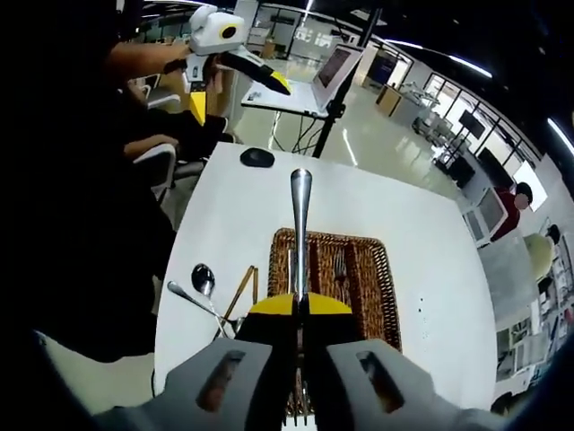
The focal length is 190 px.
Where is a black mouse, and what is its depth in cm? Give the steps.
Location: (257, 157)
Edge pixels: (239, 156), (274, 158)
Size in pixels = √((274 - 239)² + (158 - 156)²) = 35 px
Actual size ≈ 10.3 cm
Depth = focal length · actual size / size in pixels = 190 · 10.3 / 35 = 55.9 cm
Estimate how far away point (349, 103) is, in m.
3.98
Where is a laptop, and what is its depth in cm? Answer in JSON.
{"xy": [316, 81], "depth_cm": 64.8}
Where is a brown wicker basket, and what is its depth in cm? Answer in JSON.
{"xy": [387, 296], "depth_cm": 34.5}
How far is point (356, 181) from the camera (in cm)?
61.1
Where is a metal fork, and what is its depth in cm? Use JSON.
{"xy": [300, 206], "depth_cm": 14.5}
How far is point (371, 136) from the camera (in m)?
3.04
